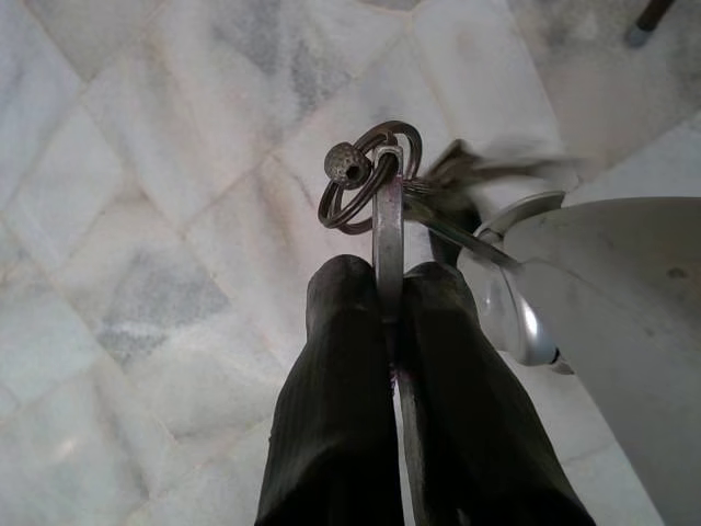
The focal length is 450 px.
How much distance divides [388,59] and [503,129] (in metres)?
0.18

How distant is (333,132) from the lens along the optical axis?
63.7cm

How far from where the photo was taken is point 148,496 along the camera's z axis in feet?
2.68

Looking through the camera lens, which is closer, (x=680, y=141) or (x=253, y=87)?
(x=680, y=141)

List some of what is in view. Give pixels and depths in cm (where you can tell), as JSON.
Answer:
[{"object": "ring", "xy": [378, 185]}, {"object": "metal key", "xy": [386, 235], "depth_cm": 8.4}]

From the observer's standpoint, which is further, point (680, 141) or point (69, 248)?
point (69, 248)

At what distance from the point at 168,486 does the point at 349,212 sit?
2.934 feet

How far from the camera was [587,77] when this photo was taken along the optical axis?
1.842 ft

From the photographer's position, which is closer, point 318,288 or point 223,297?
point 318,288

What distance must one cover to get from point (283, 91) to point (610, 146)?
450 mm

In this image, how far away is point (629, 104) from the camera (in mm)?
556

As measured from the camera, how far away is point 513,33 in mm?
572

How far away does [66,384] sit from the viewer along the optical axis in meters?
0.82

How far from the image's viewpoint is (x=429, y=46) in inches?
23.41

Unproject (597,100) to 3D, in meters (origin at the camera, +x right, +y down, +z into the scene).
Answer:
(0.309, -0.204, 0.562)

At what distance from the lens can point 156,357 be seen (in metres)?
0.76

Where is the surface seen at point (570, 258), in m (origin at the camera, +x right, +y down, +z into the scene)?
(0.080, -0.001, 0.165)

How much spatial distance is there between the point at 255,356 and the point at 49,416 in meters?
0.46
